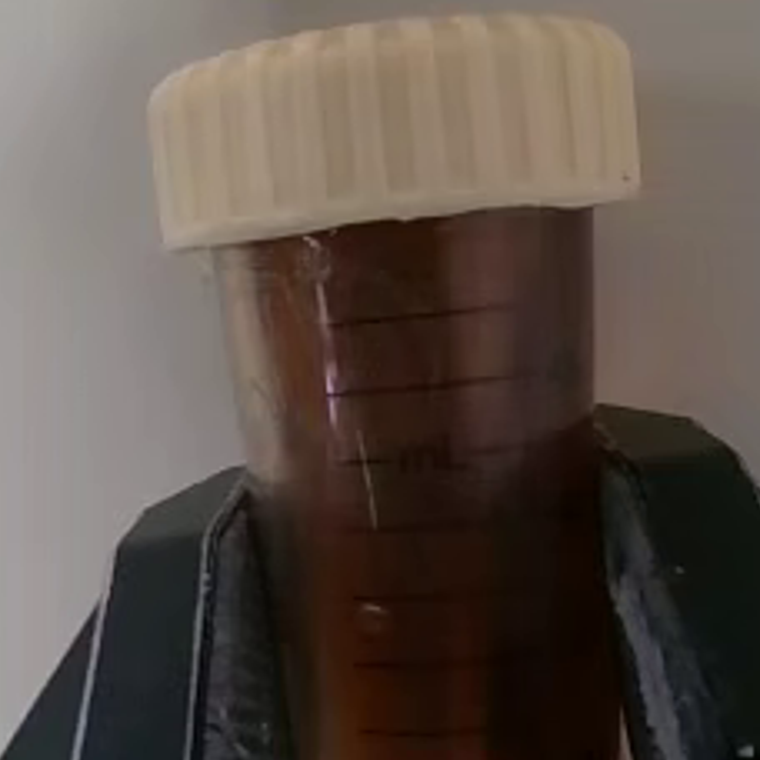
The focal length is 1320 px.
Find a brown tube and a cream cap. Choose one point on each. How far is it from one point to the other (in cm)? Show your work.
Brown tube: at (411, 361), depth ≈ 8.4 cm
Cream cap: at (471, 111), depth ≈ 8.0 cm
Gap across the image ≈ 1.5 cm
Depth gap = 8.4 − 8.0 = 0.4 cm
Total distance = √(gap across the image² + depth gap²) = √(1.5² + 0.4²) = 1.6 cm
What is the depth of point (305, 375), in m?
0.087
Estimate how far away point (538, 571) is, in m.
0.087
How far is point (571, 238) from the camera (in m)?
0.087
